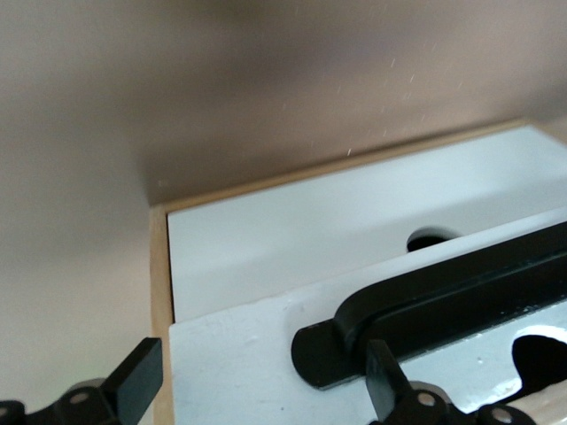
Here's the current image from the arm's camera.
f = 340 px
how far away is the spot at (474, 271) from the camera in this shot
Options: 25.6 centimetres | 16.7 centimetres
16.7 centimetres
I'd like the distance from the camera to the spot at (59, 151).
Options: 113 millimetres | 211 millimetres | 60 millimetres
211 millimetres
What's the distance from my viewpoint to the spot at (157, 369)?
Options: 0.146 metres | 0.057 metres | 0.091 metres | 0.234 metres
0.146 metres
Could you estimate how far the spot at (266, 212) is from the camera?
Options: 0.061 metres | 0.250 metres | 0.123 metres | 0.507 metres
0.250 metres
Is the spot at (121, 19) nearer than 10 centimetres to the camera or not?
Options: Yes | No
No
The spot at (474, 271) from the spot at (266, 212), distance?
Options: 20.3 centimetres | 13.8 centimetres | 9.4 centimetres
13.8 centimetres
